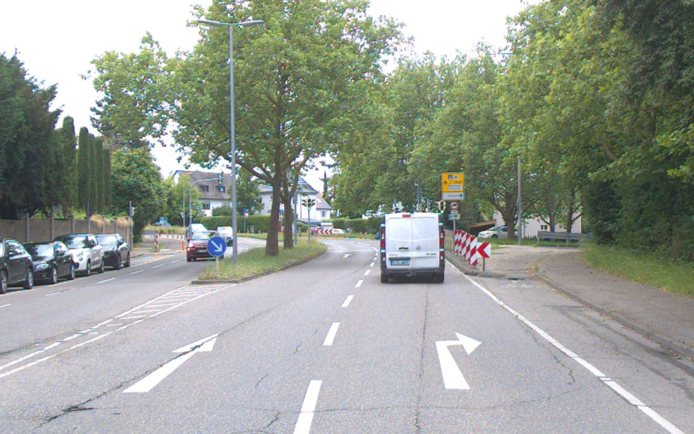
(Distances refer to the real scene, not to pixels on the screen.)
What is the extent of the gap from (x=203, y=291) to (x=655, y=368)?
15076 mm

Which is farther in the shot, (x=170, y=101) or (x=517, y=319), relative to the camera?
(x=170, y=101)

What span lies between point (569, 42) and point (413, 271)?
7240 millimetres

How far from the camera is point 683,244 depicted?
27.0 m

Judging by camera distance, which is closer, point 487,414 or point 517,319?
point 487,414

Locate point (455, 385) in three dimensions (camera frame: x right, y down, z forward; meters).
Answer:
(1.09, 1.61, 8.90)

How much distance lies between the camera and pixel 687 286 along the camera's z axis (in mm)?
18474

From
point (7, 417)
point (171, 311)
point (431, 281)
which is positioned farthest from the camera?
point (431, 281)

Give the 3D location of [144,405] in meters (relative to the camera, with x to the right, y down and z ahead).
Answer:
(-1.80, 1.59, 8.09)

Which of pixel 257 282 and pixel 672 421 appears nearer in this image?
pixel 672 421

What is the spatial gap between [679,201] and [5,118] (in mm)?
24533

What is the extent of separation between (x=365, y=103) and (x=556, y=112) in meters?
11.5

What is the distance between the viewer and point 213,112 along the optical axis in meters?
40.1

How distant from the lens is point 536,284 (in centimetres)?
2433

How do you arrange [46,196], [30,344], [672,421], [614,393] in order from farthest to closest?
[46,196] > [30,344] > [614,393] > [672,421]

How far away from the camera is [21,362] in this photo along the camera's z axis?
1128 cm

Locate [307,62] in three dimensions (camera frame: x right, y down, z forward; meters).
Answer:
(-1.61, -6.03, 37.15)

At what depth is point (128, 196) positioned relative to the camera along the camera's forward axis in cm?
7307

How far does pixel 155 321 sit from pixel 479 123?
6171cm

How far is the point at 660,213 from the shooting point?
3133 cm

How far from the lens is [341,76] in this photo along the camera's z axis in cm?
3971

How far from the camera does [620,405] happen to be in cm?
799

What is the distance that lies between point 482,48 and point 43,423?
245 ft
